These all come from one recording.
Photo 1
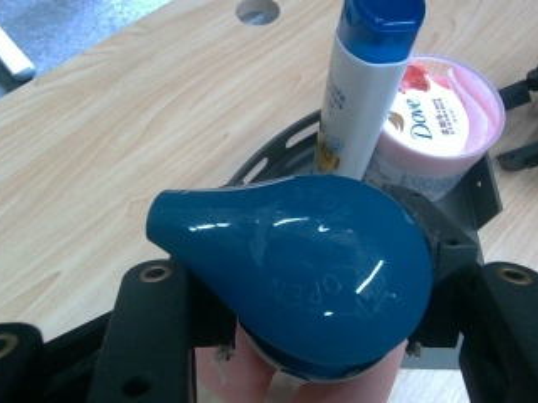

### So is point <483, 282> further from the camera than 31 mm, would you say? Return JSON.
{"estimate": true}

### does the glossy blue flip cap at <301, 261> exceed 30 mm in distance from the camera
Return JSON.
{"estimate": true}

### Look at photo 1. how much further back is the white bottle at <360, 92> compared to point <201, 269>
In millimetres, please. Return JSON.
{"estimate_mm": 107}

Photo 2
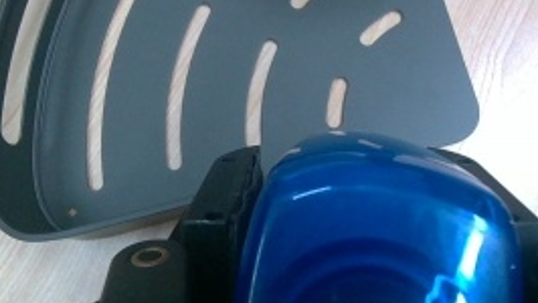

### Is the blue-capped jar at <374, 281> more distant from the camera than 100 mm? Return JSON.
{"estimate": false}

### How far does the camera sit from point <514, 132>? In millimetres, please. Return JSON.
{"estimate_mm": 208}

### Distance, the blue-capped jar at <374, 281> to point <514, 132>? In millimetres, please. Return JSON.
{"estimate_mm": 180}

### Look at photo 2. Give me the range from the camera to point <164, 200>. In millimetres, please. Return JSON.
{"estimate_mm": 220}

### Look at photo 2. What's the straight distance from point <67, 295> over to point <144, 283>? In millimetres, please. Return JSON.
{"estimate_mm": 178}

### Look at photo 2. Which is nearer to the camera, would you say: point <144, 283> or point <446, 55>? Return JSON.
{"estimate": "point <144, 283>"}

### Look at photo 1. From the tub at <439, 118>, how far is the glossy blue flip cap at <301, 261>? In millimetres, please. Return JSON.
{"estimate_mm": 221}

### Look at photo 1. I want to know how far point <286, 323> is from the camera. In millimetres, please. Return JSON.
{"estimate_mm": 69}

